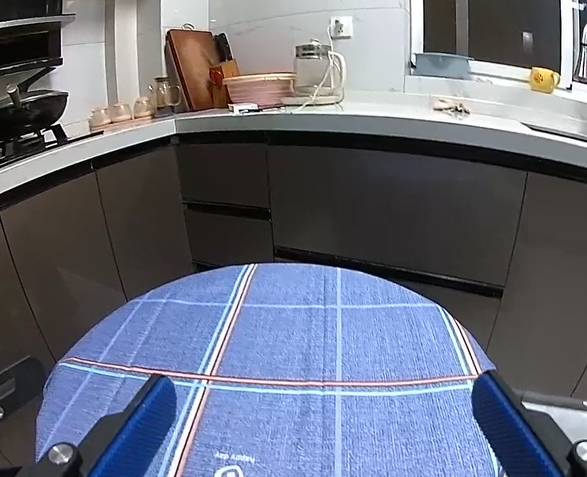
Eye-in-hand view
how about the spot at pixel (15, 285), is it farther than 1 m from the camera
no
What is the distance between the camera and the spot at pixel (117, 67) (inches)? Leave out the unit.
53
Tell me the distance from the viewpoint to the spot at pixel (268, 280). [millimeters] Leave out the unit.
601
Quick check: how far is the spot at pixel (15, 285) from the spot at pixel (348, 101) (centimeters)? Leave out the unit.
130
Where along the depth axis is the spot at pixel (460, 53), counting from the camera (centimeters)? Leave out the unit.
123
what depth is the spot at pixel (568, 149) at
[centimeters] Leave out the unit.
62
